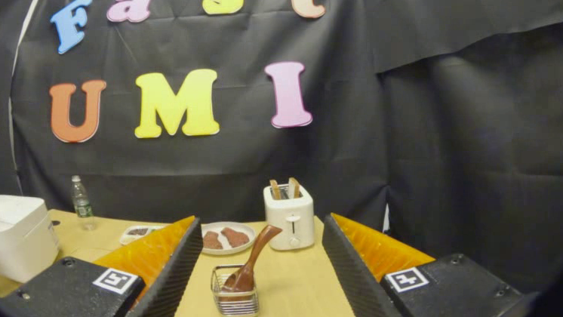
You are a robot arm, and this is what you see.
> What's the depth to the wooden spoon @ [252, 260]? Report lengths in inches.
about 16.1 in
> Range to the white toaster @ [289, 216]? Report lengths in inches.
about 24.3 in
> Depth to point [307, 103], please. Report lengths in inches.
about 39.2 in
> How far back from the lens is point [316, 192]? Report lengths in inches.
about 41.2 in
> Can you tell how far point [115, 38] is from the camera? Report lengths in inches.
about 30.4 in
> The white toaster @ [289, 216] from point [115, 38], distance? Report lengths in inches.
about 43.3 in
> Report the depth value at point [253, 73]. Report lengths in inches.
about 37.7 in
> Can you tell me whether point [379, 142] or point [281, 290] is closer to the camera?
point [281, 290]
